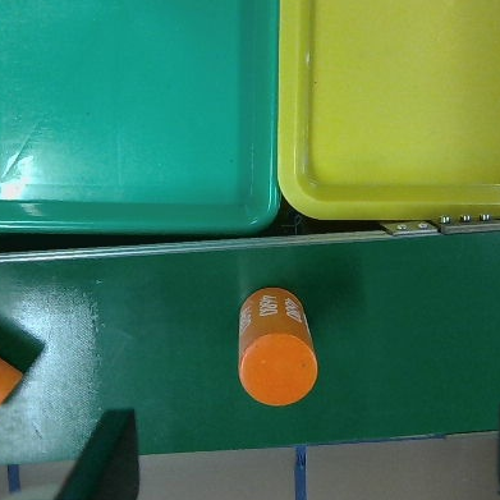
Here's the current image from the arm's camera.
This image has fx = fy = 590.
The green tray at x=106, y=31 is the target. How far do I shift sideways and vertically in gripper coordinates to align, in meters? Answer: 0.14 m left, 0.16 m up
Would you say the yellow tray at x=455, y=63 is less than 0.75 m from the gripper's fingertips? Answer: yes
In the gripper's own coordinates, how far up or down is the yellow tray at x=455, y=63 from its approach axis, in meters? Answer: 0.13 m up
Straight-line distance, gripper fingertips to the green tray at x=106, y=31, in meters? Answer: 0.37 m
